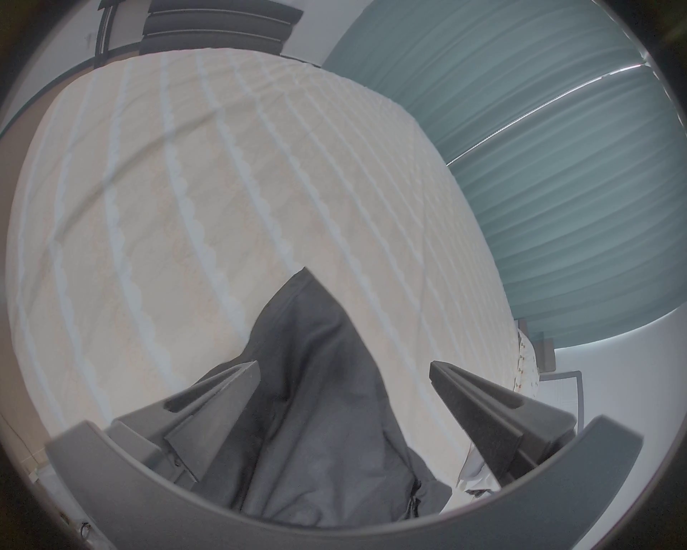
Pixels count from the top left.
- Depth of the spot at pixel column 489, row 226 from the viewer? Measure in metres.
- approximately 1.087m
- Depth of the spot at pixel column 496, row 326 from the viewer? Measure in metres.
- approximately 0.601m
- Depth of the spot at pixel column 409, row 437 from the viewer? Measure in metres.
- approximately 0.217m
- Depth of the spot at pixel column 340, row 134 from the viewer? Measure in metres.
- approximately 0.327m
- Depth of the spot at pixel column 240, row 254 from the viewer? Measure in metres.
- approximately 0.167m
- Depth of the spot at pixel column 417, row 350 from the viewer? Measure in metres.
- approximately 0.271m
